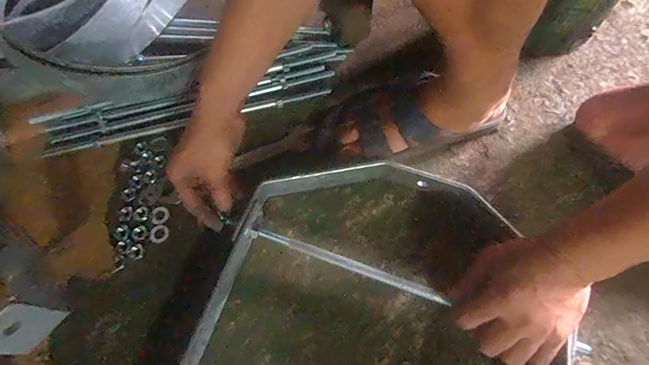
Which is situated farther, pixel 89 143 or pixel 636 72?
pixel 636 72

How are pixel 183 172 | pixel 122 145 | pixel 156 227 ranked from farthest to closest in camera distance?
pixel 122 145 → pixel 156 227 → pixel 183 172

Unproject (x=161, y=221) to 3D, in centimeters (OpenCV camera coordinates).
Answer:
(-21.3, 5.0, 45.9)

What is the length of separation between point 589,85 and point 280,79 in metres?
0.48

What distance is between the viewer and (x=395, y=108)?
1.523 ft

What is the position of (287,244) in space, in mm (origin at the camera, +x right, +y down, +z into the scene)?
(-45, 74, 425)

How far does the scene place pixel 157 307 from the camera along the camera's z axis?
1.390ft

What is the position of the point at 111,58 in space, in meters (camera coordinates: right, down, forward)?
(-0.325, -0.189, 0.537)

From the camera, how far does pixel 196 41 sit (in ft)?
1.99

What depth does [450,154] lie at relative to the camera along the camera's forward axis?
1.620ft

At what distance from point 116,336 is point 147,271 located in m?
0.08

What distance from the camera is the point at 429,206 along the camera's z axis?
450 millimetres

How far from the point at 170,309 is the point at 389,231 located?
0.933 feet

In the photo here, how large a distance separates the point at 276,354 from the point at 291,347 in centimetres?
1.8

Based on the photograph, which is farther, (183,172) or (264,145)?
(264,145)

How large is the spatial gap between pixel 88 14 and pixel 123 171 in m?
0.27

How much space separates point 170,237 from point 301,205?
172 millimetres

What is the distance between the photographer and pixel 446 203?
17.43 inches

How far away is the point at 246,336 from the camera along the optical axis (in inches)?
16.17

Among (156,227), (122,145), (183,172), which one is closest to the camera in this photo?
(183,172)

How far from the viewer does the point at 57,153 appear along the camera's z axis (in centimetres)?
49.1

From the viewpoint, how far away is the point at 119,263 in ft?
1.44

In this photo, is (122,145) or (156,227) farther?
(122,145)
